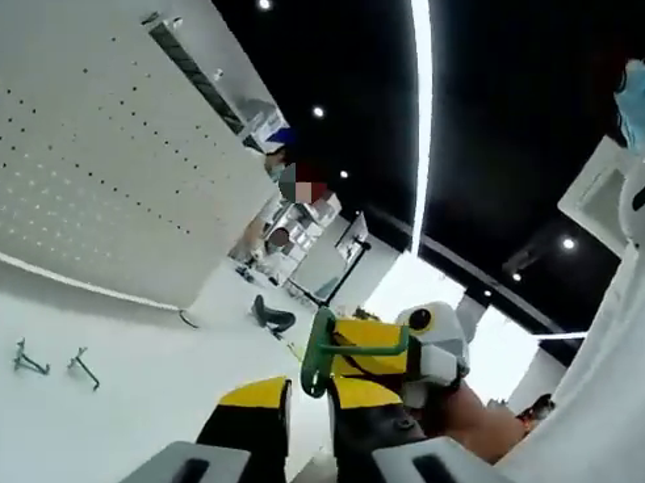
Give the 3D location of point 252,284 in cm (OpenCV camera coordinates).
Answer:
(-39.2, 24.1, 152.2)

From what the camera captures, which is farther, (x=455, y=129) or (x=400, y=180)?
(x=400, y=180)

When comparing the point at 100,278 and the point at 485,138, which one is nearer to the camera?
the point at 100,278

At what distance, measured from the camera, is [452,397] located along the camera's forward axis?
7.03 inches

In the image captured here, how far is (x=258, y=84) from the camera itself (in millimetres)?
3107

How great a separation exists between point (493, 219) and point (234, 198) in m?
3.905

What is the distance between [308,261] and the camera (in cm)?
550.8

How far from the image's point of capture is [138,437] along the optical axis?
0.190 meters

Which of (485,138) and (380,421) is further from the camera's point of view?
(485,138)

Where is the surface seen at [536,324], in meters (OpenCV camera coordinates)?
(4.542, 1.694, 4.357)

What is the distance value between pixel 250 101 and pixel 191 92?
3101 mm

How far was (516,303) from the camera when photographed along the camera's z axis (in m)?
4.365

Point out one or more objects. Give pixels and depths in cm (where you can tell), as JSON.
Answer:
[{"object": "white table", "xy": [22, 425]}, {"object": "white sleeve", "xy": [627, 373]}, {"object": "green hook assembly", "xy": [325, 347], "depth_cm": 12.2}, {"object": "white pegboard", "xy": [75, 150], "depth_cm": 23.9}]

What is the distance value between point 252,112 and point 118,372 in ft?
10.440

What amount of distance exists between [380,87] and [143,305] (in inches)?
118.98

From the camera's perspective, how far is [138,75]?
259 mm

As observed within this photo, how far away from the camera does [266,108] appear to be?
2870 mm

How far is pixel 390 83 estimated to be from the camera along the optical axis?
2.524m
